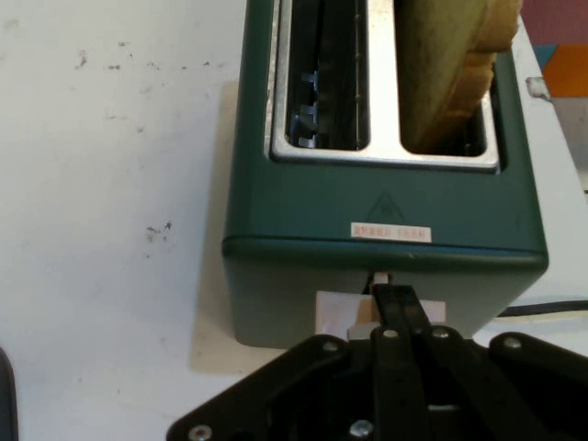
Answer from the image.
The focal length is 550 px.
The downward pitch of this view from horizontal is 63 degrees.
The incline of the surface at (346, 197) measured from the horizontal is 2 degrees.
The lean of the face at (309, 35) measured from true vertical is 6 degrees.
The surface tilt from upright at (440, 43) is 9 degrees.
